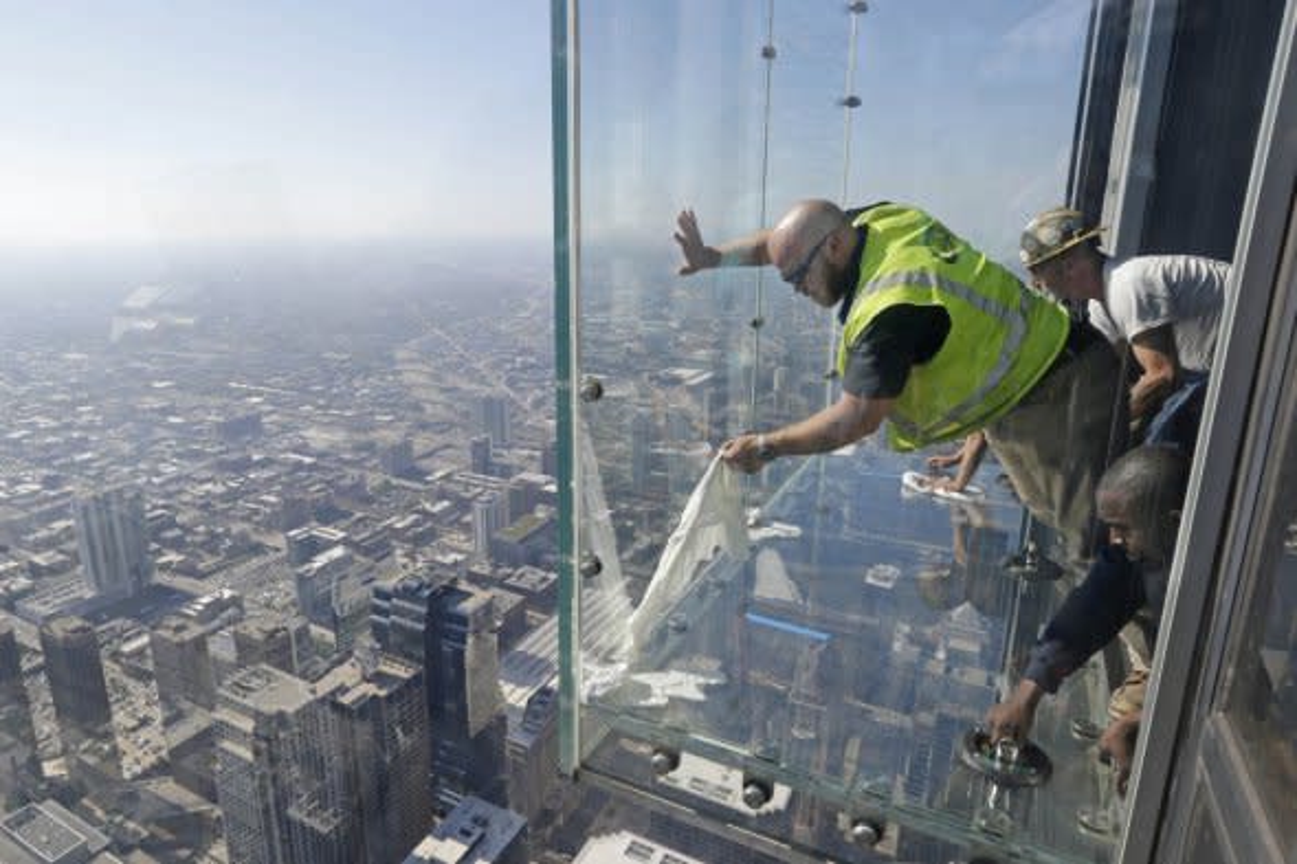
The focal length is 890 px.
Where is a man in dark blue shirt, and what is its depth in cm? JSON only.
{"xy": [1111, 592], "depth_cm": 206.3}
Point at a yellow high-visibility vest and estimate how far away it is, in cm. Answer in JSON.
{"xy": [977, 326], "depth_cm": 213.8}
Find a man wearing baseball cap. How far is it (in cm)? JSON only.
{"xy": [1135, 308], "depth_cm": 231.1}
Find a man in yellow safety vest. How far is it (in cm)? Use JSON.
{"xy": [939, 355], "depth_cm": 213.1}
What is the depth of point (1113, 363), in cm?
226.2
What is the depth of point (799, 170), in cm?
298.0
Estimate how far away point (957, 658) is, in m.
2.631
